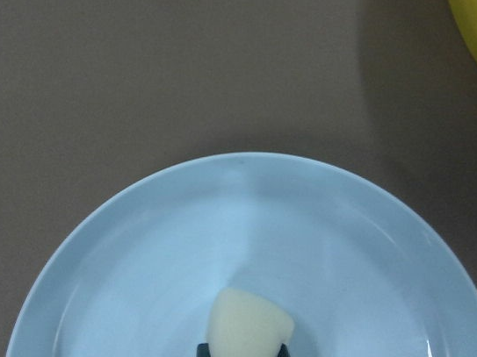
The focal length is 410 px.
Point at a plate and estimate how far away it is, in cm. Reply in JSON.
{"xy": [294, 230], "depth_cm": 16.9}
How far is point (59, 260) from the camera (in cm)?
15.1
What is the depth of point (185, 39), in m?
0.18
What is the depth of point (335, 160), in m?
0.18
